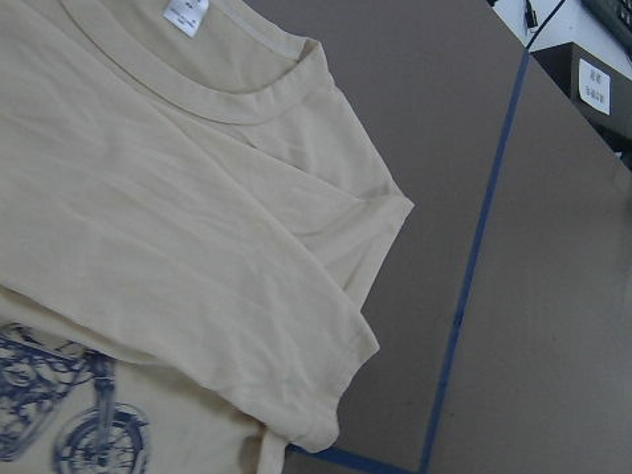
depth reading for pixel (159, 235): 33 centimeters.
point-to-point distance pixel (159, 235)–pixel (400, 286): 20 centimeters.
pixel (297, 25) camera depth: 40 centimeters.
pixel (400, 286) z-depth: 46 centimeters.
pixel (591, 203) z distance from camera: 67 centimeters.
